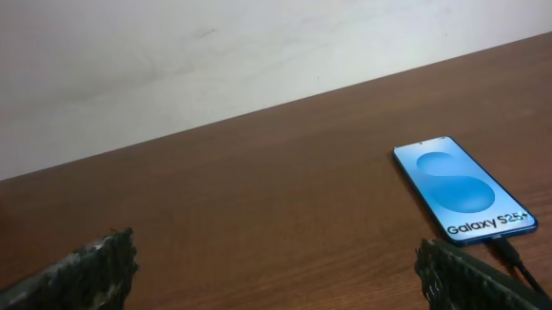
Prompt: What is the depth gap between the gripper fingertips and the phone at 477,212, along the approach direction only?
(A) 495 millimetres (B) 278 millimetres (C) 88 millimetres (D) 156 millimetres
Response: D

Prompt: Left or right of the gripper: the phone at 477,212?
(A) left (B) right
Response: B

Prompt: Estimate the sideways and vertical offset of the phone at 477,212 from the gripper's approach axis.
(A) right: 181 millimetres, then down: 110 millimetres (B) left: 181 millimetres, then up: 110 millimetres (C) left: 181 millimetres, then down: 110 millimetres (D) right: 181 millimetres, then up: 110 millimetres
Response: A

